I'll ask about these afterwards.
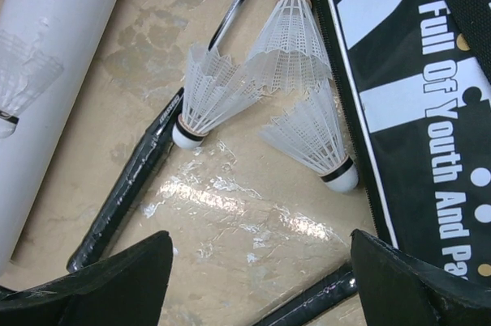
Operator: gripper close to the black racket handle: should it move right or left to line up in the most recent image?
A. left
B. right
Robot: A
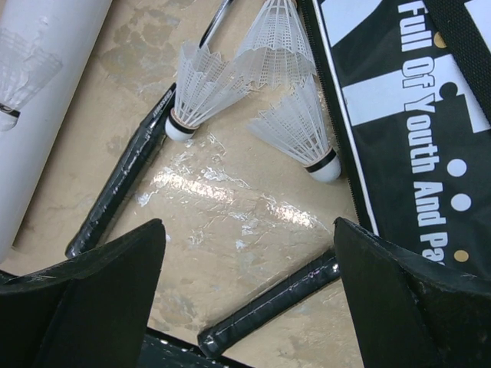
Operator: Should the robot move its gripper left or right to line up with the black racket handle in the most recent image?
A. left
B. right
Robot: A
